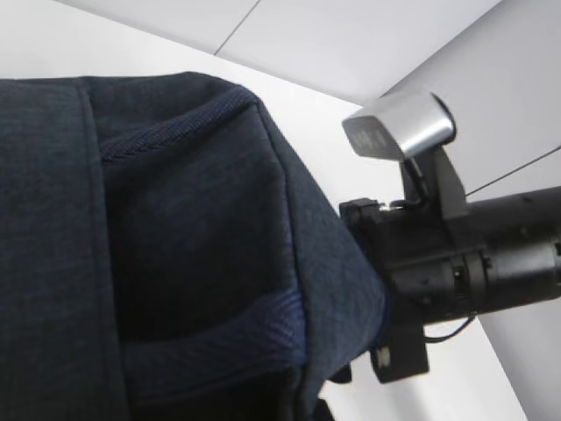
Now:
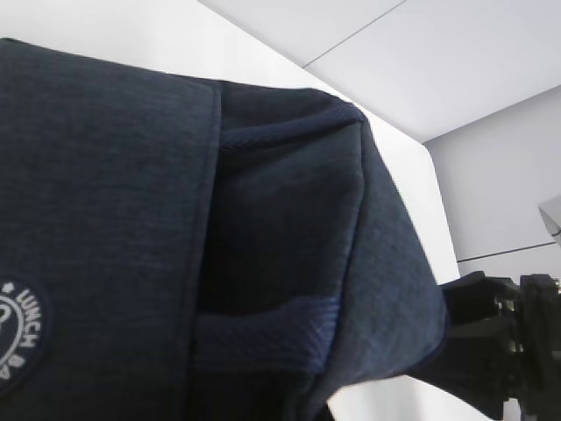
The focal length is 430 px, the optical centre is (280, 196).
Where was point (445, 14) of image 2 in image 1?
out of view
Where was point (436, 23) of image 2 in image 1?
out of view
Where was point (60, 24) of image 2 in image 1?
out of view
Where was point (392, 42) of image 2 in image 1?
[298, 8]
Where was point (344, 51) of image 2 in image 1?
[252, 29]
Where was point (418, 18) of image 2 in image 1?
out of view
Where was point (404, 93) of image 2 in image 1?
[330, 58]
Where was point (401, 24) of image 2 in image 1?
out of view
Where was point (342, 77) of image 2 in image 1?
[260, 57]
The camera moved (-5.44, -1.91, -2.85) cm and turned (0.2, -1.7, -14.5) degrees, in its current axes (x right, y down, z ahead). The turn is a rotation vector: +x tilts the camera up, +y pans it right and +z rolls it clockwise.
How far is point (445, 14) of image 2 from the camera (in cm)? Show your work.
In image 1: out of view, so can't triangulate
Depth ≈ 57.8 cm
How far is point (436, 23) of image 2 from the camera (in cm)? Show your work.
In image 1: out of view, so can't triangulate
Depth ≈ 59.2 cm
